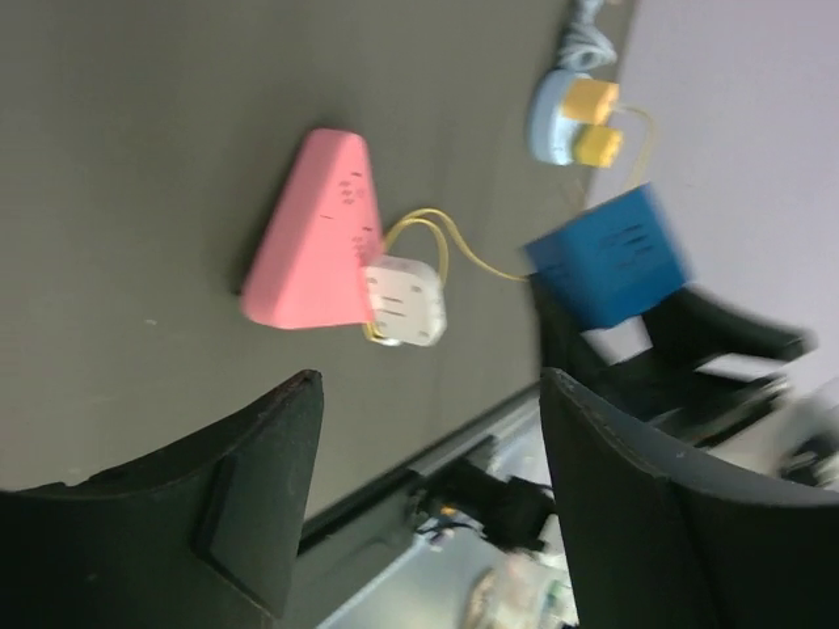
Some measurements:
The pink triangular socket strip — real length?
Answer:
128 millimeters.
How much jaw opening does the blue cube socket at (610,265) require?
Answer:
66 millimeters.
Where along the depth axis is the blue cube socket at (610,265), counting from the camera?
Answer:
262 millimeters.
